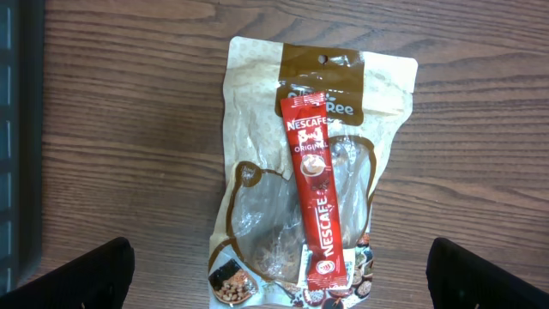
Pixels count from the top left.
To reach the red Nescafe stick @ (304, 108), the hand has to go right.
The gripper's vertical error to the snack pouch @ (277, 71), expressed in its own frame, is 35mm up.
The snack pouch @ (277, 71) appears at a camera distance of 219mm.
